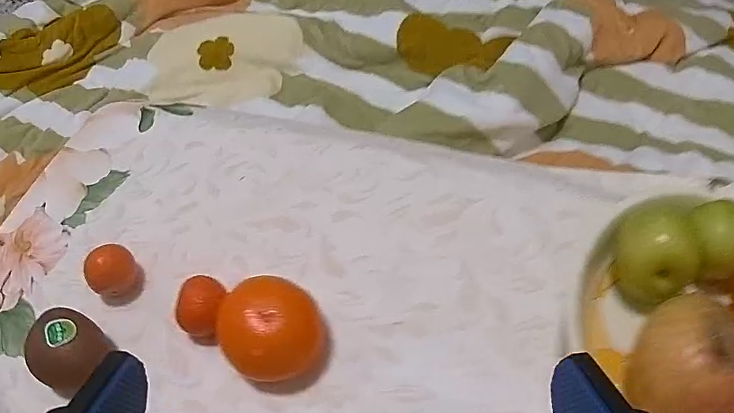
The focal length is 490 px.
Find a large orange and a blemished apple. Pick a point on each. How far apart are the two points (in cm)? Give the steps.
Large orange: at (271, 332), depth ≈ 23.7 cm
Blemished apple: at (653, 247), depth ≈ 22.7 cm
Offset in the image plane ≈ 20.9 cm
Depth offset = 23.7 - 22.7 = 1.0 cm
Distance = sqrt(offset in the image plane^2 + depth offset^2) = sqrt(20.9^2 + 1.0^2) = 20.9 cm
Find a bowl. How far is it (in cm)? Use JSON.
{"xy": [605, 322], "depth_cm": 24.9}
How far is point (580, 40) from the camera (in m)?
0.648
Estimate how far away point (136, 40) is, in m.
0.838
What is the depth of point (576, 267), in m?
0.280
